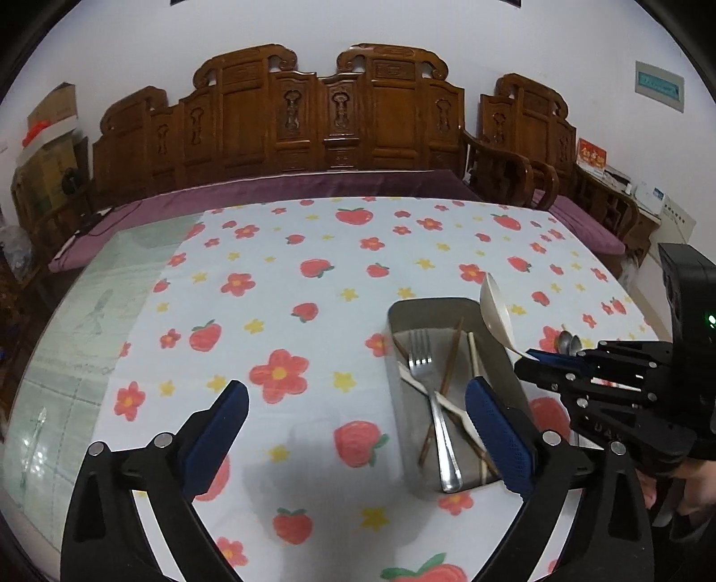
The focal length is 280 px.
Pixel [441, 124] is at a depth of 42 in.
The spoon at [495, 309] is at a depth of 7 in.
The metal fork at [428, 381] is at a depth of 12 in.
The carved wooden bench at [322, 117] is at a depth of 41 in.
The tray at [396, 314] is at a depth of 12 in.
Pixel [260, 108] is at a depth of 38 in.
